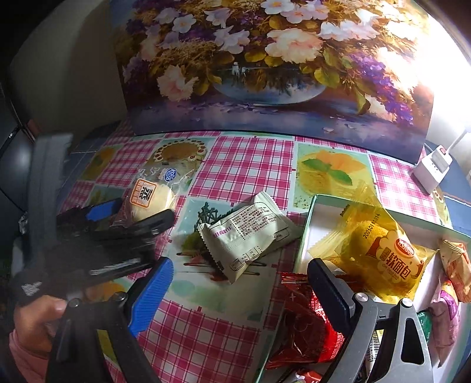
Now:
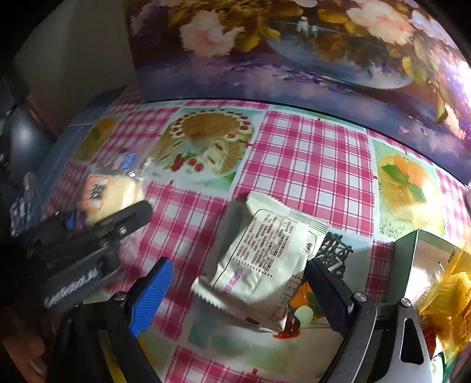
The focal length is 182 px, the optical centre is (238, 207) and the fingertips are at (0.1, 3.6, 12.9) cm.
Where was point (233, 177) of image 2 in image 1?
[190, 182]
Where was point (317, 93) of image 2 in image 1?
[252, 118]
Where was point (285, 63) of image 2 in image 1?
[227, 100]
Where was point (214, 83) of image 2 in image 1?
[183, 120]
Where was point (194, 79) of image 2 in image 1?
[170, 118]
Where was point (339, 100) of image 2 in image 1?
[270, 119]
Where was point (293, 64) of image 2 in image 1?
[232, 100]
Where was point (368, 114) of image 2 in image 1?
[294, 125]
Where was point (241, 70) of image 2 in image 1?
[200, 109]
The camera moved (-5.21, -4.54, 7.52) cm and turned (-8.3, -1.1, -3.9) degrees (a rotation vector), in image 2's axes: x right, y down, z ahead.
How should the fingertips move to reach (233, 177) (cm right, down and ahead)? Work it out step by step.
In image 1: (190, 182)
Lens distortion: small
Corrected for the turn = (190, 182) rotated by (8.3, 1.1, 3.9) degrees = (195, 151)
Disparity in x = 195 - 233 = -38 px
Pixels from centre = 195 - 238 = -43 px
Depth = (focal length * move right - pixels from centre * move ahead) / disparity = (182 * (-5.21) - (-43) * 7.52) / (-38) = (-948.22 - (-323.36)) / (-38) = -624.86 / (-38) = 16.4 cm
Right of the camera = (x - centre x) * depth / focal length = (233 - 238) * 16.4 / 182 = -0.5 cm
Down from the camera = (y - centre y) * depth / focal length = (177 - 207) * 16.4 / 182 = -2.7 cm
Offset = (right, down, depth) - fingertips = (-0.5, -2.7, 16.4) - (0.1, 3.6, 12.9) = (-0.6, -6.3, 3.5) cm
Would closing now pinch that exact spot? no
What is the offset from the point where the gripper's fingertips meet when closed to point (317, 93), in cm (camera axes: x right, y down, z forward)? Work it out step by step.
In image 1: (252, 118)
Lens distortion: too large to triangulate
Estimated depth ≈ 16.2 cm
Right of the camera ≈ 9.0 cm
Down from the camera ≈ -12.9 cm
Offset = (right, down, depth) - fingertips = (9.0, -12.9, 16.2) - (0.1, 3.6, 12.9) = (8.9, -16.5, 3.3) cm
Would closing now pinch that exact spot? no
